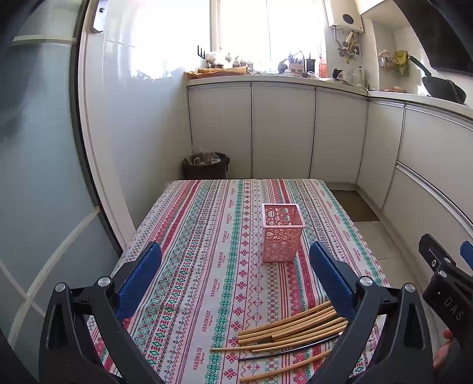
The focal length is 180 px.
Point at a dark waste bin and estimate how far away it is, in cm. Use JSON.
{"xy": [215, 171], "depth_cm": 98.6}
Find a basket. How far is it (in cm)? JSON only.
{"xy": [275, 244], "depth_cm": 32.9}
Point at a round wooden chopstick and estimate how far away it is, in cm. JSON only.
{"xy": [325, 304], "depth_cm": 24.6}
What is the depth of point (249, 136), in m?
1.11
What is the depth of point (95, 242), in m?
0.29
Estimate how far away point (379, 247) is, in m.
0.70
